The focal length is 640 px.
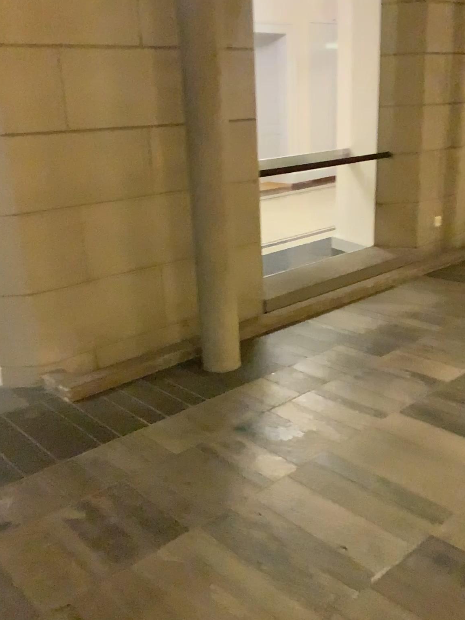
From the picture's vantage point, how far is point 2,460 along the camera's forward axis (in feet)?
9.06

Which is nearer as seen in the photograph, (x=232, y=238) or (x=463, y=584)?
(x=463, y=584)

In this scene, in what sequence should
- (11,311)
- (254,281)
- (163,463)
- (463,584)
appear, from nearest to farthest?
(463,584) < (163,463) < (11,311) < (254,281)

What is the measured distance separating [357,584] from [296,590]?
0.62 ft

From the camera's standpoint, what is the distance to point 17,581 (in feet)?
6.74

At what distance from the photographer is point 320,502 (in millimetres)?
2390

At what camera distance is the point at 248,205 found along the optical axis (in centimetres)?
402

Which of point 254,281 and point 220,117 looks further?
point 254,281

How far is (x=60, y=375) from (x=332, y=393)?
1482 millimetres

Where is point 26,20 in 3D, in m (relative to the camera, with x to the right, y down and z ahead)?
(-0.97, -1.36, 3.07)

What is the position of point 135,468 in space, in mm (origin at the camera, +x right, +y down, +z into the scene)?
(-400, 660, 2666)

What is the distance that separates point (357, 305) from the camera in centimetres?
455

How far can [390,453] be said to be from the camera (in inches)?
106

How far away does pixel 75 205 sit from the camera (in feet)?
11.3

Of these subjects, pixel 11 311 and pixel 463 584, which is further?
pixel 11 311

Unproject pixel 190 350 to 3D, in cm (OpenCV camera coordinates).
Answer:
(-25, 25, 386)

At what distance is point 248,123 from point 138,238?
108cm

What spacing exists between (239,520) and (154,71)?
2.51m

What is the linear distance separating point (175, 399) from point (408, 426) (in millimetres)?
1160

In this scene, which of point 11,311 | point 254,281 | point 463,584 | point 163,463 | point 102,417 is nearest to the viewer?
point 463,584

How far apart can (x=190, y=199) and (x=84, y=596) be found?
2303mm

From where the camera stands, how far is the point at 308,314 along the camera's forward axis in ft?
14.4

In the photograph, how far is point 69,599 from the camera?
1.97 meters
